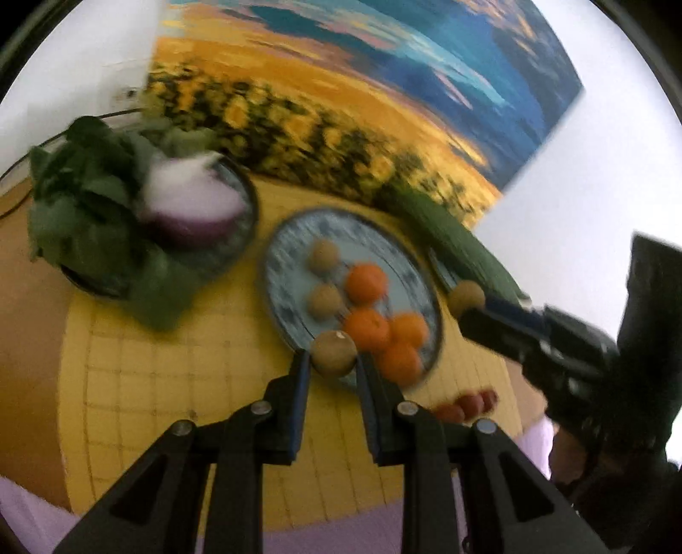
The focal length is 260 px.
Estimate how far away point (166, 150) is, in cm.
16.1
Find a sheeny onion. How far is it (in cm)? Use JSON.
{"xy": [188, 206], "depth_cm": 12.7}
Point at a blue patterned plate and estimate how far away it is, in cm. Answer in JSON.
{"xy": [361, 241], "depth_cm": 25.8}
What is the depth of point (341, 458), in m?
0.148
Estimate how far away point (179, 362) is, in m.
0.134
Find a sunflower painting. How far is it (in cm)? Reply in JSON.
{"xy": [309, 93], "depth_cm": 19.4}
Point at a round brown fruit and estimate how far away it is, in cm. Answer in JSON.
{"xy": [332, 350], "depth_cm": 11.9}
